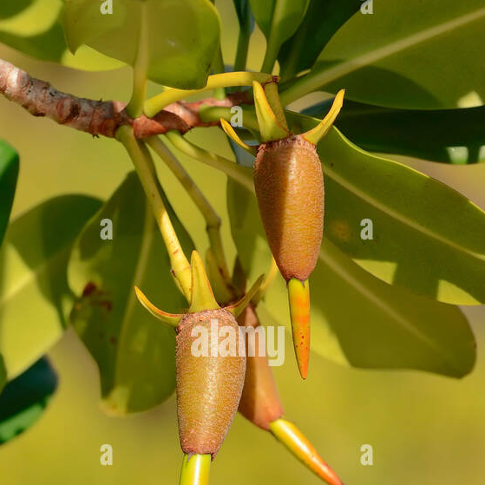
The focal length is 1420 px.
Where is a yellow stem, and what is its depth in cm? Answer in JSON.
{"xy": [157, 207], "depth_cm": 32.7}
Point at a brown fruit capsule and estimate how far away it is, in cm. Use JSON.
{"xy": [207, 379], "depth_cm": 29.8}
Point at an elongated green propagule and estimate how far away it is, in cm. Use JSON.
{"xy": [198, 446], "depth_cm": 30.0}
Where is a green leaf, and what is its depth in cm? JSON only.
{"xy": [463, 126], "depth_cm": 36.3}
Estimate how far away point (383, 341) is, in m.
0.399
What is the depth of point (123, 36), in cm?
30.0
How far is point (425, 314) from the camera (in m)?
0.392
